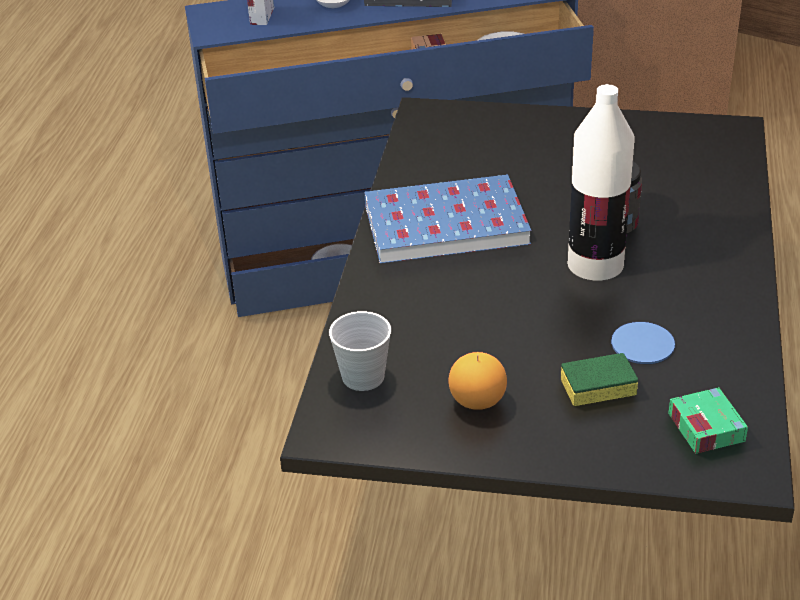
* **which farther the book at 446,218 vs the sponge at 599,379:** the book
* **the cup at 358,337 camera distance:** 1.9 metres
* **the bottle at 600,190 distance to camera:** 2.0 metres
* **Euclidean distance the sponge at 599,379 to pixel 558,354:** 0.1 metres
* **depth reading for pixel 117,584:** 2.7 metres
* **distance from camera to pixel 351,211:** 3.3 metres
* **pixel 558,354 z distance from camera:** 1.9 metres
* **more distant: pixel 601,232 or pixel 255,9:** pixel 255,9
